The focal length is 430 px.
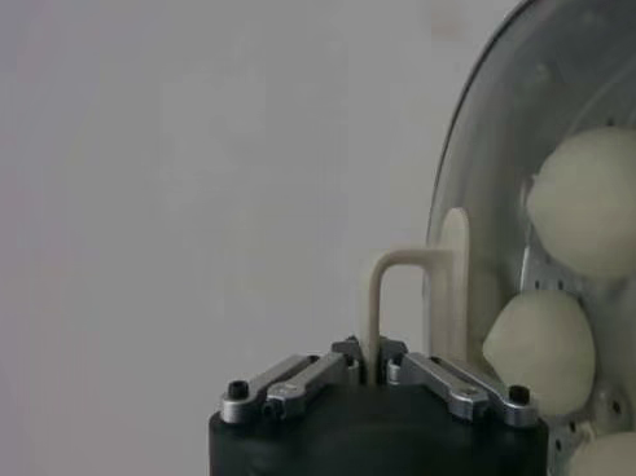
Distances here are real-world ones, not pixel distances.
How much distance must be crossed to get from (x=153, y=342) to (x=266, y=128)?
0.990ft

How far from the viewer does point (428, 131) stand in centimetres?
52.7

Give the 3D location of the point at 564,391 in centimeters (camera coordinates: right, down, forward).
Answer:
(14.3, 8.9, 23.6)

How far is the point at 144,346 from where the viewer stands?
55.0cm

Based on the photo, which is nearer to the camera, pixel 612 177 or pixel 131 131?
pixel 612 177

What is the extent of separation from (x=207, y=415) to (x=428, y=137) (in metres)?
0.443

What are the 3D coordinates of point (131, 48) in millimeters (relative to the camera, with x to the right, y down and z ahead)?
(-225, -229, 531)

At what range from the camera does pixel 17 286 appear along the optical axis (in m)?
0.547

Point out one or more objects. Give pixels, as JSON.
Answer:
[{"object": "glass lid", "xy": [478, 183]}]

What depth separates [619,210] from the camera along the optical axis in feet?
0.611

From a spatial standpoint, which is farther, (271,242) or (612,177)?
(271,242)

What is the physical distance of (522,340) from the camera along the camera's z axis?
254 mm

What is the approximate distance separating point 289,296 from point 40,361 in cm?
31.5

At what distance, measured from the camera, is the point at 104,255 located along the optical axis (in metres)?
0.547

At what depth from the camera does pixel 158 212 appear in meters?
0.555

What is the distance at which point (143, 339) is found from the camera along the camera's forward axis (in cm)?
55.1

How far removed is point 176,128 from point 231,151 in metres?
0.070
